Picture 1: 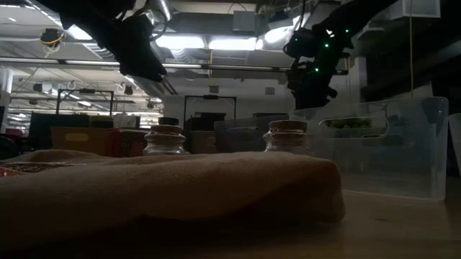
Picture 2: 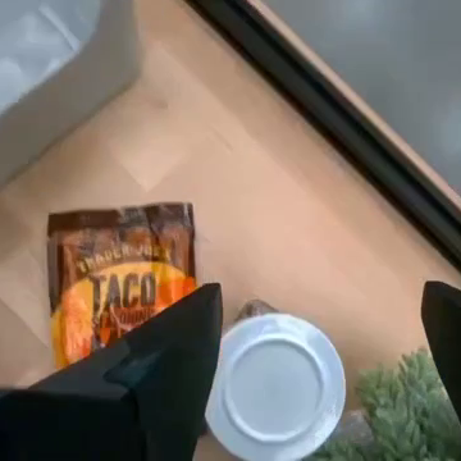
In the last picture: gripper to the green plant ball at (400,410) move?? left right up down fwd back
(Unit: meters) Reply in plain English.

Looks like 0.033 m right, 0.061 m down and 0.024 m forward.

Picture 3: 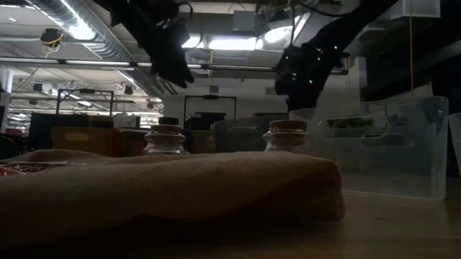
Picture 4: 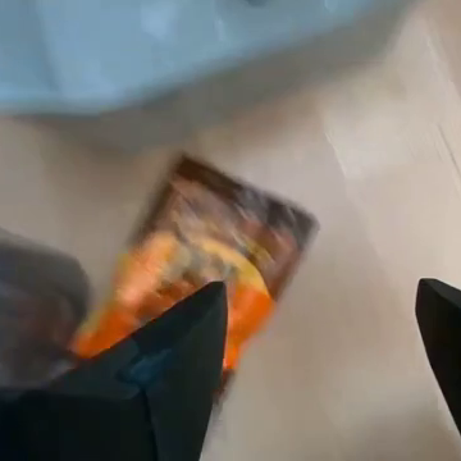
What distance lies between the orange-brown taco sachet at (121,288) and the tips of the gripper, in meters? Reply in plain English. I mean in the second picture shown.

0.151 m from the fingertips.

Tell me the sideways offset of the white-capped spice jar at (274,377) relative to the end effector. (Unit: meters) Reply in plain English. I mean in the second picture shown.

That's 0.013 m left.

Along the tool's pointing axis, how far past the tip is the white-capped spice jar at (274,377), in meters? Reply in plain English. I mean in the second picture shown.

Roughly 0.010 m ahead of the tips.

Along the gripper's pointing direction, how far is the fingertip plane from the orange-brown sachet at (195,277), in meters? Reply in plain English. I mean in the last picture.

0.082 m.

